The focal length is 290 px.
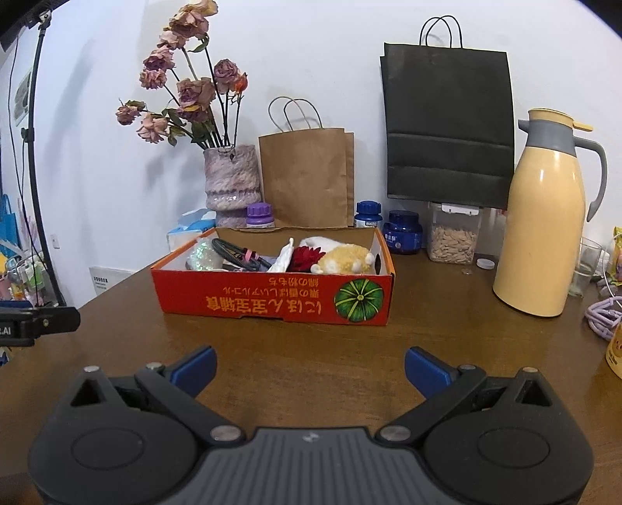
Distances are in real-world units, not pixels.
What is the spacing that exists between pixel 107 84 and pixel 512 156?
1246mm

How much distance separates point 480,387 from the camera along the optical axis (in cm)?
7.5

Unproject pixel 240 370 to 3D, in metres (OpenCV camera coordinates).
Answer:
(-0.073, 0.093, 0.282)

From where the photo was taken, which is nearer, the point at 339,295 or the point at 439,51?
the point at 339,295

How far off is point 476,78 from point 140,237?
3.497 ft

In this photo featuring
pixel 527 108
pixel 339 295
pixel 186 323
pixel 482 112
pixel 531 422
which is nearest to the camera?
pixel 531 422

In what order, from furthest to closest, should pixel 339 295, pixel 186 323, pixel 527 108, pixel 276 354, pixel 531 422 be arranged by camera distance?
pixel 527 108
pixel 186 323
pixel 339 295
pixel 276 354
pixel 531 422

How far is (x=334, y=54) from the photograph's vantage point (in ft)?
1.675

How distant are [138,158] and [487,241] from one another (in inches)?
41.05

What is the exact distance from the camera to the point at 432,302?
0.400 meters

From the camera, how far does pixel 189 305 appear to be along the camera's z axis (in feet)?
1.225

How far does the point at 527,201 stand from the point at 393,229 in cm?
29.7

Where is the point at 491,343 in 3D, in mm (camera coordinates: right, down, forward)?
(219, 78, 299)

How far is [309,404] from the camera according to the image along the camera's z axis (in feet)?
0.789

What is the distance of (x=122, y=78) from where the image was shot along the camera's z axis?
64.6 centimetres

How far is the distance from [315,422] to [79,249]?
1.396m

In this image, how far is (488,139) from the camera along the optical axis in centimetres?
41.1

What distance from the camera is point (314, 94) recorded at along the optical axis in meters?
0.566

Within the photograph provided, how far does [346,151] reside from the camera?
57.0cm

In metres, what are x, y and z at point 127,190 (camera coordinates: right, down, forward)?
(-0.639, -0.311, 0.819)

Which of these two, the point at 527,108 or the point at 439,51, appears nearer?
the point at 439,51

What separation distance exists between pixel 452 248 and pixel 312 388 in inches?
16.51

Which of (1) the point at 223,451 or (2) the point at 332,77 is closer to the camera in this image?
(1) the point at 223,451
